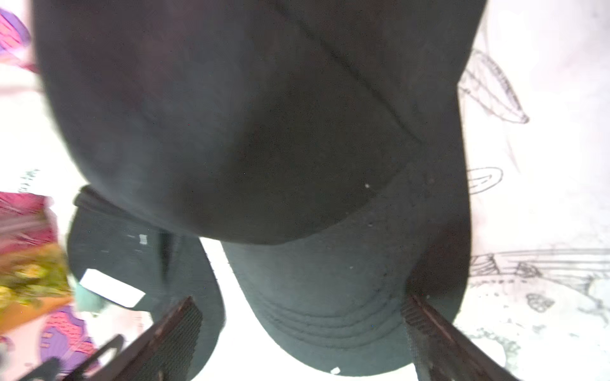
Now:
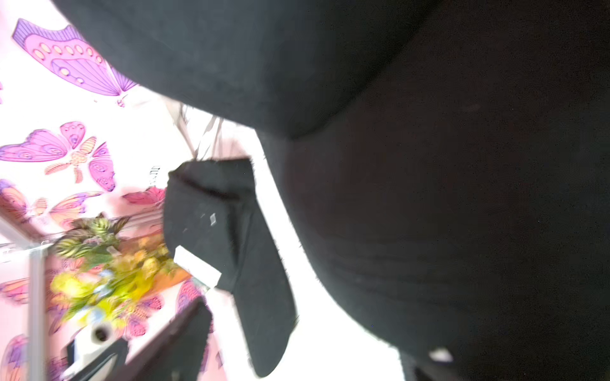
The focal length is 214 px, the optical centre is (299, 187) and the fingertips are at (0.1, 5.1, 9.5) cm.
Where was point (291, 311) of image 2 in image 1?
[221, 314]
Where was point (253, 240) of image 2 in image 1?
[184, 256]
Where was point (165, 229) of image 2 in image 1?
[73, 252]
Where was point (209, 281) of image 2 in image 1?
[127, 302]
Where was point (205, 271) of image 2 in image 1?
[123, 293]
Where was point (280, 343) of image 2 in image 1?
[211, 342]
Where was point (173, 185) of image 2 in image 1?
[88, 202]
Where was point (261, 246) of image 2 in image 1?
[193, 261]
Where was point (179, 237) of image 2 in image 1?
[94, 260]
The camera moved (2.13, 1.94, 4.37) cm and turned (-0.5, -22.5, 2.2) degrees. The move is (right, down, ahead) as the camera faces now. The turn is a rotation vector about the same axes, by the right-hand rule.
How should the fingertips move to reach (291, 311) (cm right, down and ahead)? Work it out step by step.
Match in image 1: (221, 314)
Lens distortion: small
Without the rotation = (221, 314) rotated by (0.5, 22.5, -2.2) degrees = (313, 306)
Shift in x = 313 - 291 = 22 px
Pixels from centre = 313 - 299 = 14 px
Depth = (focal length * move right - pixels from centre * move ahead) / shift = (214 * 2.13 - 14 * 4.37) / 22 = (455.82 - 61.18) / 22 = 394.64 / 22 = 17.9 cm
Right of the camera: about -0.7 cm
Down from the camera: about 9.7 cm
From the fingertips = (right, down, depth) - fingertips = (-0.7, 9.7, 17.9) - (0.1, 5.1, 9.5) = (-0.8, 4.6, 8.4) cm
Between the fingers? no
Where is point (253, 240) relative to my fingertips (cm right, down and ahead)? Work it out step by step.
Match in image 1: (184, 256)
Lens distortion: small
Without the rotation = (184, 256) rotated by (0.5, 22.5, -2.2) degrees = (280, 249)
Shift in x = 280 - 253 = 27 px
Pixels from centre = 280 - 299 = -19 px
Depth = (focal length * move right - pixels from centre * move ahead) / shift = (214 * 2.13 - (-19) * 4.37) / 27 = (455.82 - (-83.03)) / 27 = 538.85 / 27 = 20.0 cm
Right of the camera: about -4.3 cm
Down from the camera: about 4.7 cm
From the fingertips = (right, down, depth) - fingertips = (-4.3, 4.7, 20.0) - (0.1, 5.1, 9.5) = (-4.4, -0.4, 10.5) cm
Between the fingers? no
